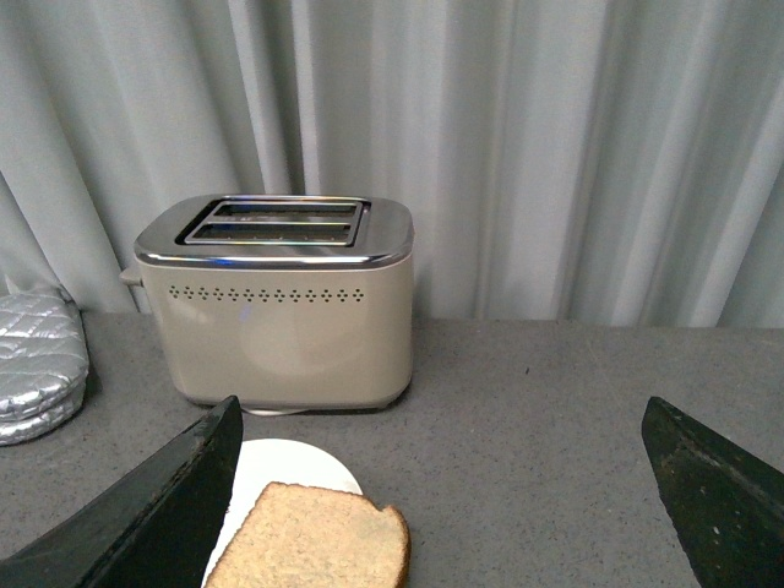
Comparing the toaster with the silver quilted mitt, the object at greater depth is the silver quilted mitt.
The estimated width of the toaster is 24 cm.
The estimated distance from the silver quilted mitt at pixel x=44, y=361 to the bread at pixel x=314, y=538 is 36 cm.
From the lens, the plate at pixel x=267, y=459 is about 44 cm away.
